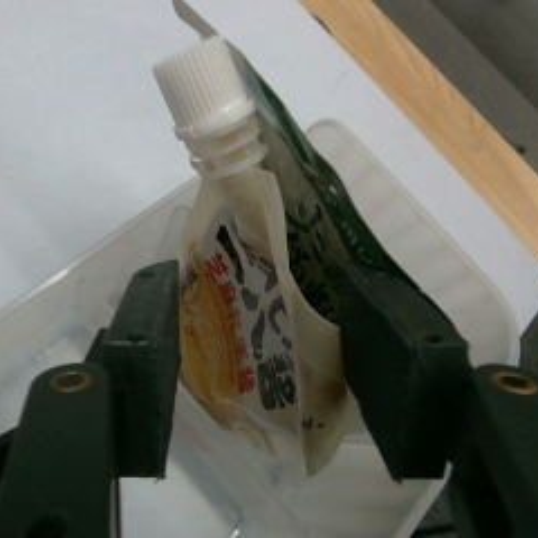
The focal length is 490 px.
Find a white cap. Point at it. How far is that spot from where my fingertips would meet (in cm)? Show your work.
Where the fingertips would meet: pixel (257, 297), depth ≈ 11.2 cm
White cap: pixel (207, 99), depth ≈ 8.7 cm
Forward = object depth - fingertip depth = 8.7 - 11.2 = -2.5 cm
Right of the fingertips ≈ -1.1 cm
Down from the fingertips ≈ -3.7 cm
Distance = √(forward² + right² + down²) = √((-2.5)² + (-1.1)² + (-3.7)²) = 4.6 cm
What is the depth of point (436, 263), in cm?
20.8
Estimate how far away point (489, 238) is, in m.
0.33
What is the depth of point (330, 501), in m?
0.20
